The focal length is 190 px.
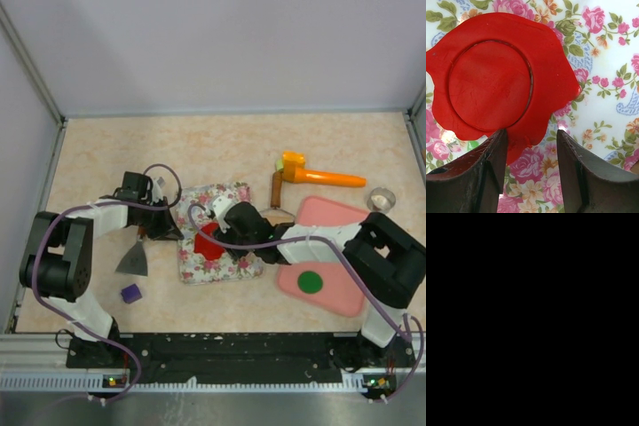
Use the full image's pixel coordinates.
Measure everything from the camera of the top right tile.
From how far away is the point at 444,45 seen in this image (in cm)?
14.0

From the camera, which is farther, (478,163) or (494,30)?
(494,30)

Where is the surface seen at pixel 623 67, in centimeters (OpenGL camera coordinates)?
(7.3, 3.1, -15.2)

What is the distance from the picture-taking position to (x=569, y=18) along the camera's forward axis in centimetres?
14.7

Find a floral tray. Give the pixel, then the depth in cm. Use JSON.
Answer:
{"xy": [632, 53], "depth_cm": 15.2}

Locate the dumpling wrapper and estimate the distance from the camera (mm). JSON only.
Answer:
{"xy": [490, 85], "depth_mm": 143}

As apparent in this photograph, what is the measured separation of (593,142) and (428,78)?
0.138 m

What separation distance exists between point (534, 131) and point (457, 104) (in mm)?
61

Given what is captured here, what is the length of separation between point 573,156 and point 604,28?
0.110 meters

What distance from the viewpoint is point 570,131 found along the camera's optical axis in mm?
155

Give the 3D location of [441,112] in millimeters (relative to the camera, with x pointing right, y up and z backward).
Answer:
(-68, -4, -144)

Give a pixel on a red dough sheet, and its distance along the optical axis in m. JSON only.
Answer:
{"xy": [550, 75], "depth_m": 0.147}

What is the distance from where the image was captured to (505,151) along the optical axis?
135 millimetres

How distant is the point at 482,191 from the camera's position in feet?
0.241

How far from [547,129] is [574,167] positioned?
0.074 metres

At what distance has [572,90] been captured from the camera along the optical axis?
0.149 m

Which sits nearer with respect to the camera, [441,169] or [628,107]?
[441,169]

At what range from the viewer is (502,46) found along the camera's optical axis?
0.142 meters

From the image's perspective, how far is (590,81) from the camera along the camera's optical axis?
0.152m
